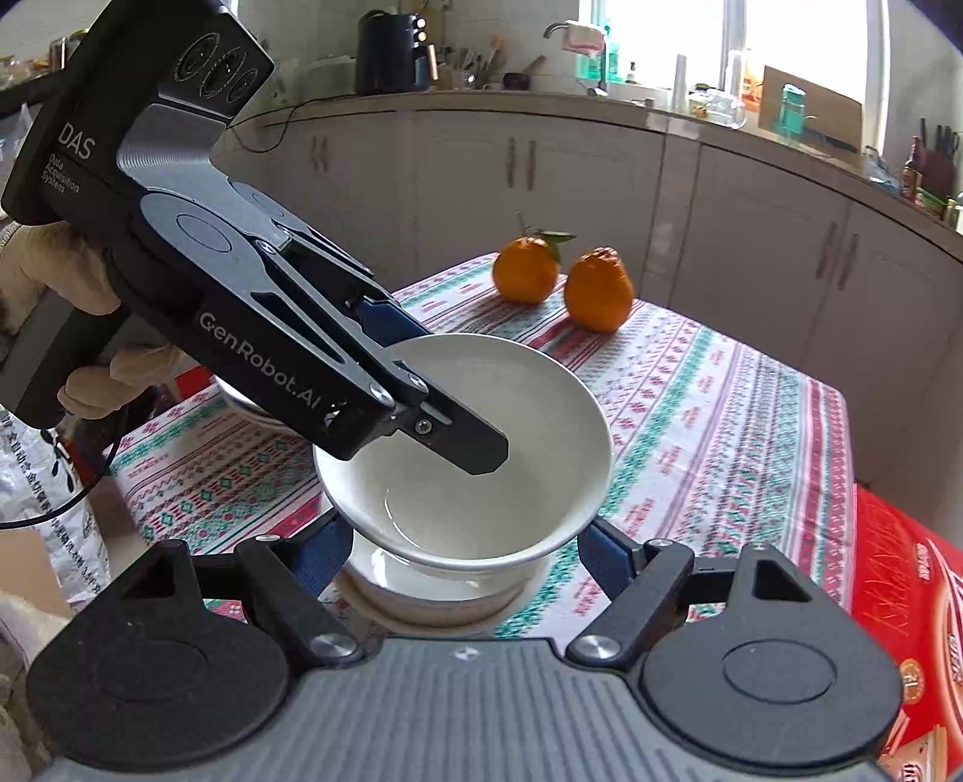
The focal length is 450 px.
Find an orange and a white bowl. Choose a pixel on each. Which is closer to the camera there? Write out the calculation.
Orange: pixel (600, 294), depth: about 45.6 cm
White bowl: pixel (409, 500), depth: about 16.8 cm
Depths: 16.8 < 45.6
Closer to the camera: white bowl
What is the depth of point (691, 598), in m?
0.087
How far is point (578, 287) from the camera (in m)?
0.468
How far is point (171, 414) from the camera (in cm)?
35.4
